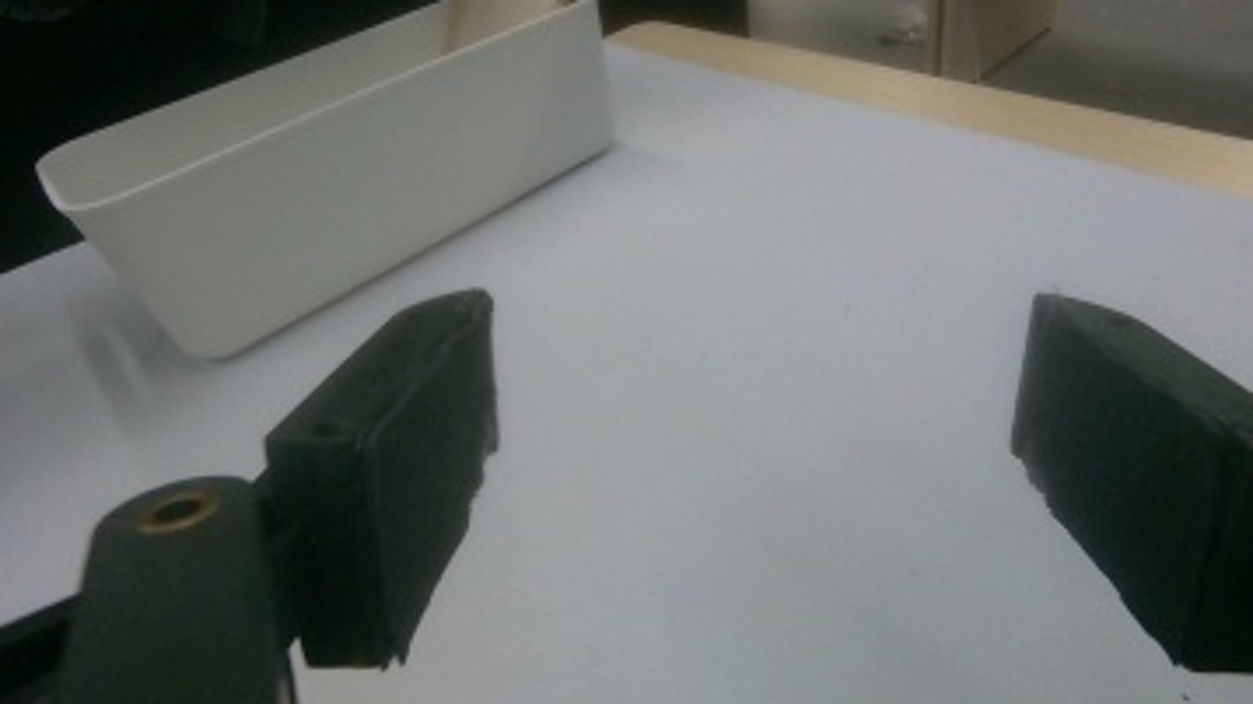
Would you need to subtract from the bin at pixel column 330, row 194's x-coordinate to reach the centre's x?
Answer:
no
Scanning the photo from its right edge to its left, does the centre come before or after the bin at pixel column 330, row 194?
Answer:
before
